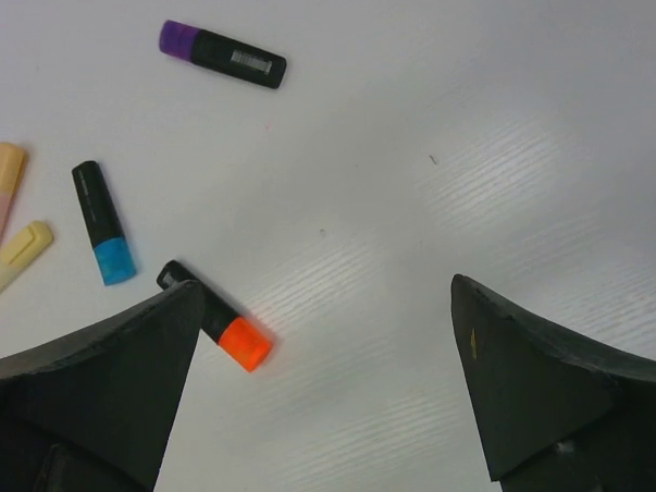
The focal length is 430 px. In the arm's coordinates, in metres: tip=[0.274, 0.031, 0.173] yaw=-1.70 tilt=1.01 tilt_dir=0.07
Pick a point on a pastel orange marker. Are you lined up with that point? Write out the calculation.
Pastel orange marker: pixel (5, 170)
Where the gripper would land if lowered vertically: (400, 283)
Gap right in the picture: about -0.335 m
Gap up in the picture: about 0.101 m
Picture right, in the arm's axes = (cos(yaw), sin(yaw)) = (cos(-1.70), sin(-1.70)) = (-0.129, -0.992)
Picture up, in the arm's axes = (-sin(yaw), cos(yaw)) = (0.992, -0.129)
Move = gap right * picture right + gap up * picture up = -0.335 * (-0.129, -0.992) + 0.101 * (0.992, -0.129) = (0.143, 0.319) m
Target = tip + move = (0.274, 0.031) + (0.143, 0.319) = (0.417, 0.350) m
Distance to move = sqrt(0.143^2 + 0.319^2) = 0.350 m
Lined up (within 0.02 m)? 0.350 >= 0.02, so no
